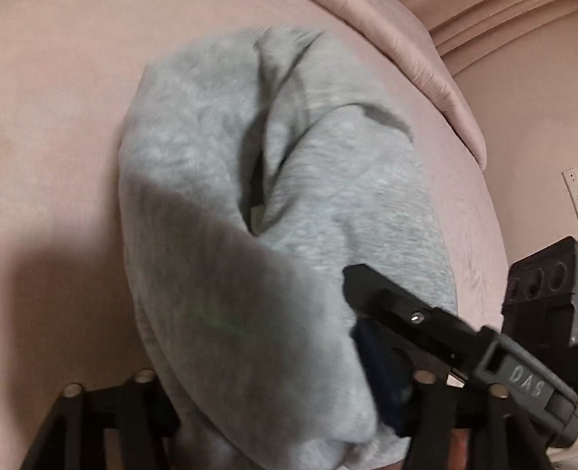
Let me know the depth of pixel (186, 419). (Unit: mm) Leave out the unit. 63
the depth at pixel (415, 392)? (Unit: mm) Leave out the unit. 63
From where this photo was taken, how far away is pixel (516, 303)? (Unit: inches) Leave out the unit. 5.2
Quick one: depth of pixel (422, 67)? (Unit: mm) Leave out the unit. 509
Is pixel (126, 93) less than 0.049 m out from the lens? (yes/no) No
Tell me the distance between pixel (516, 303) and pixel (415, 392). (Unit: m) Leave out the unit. 0.137
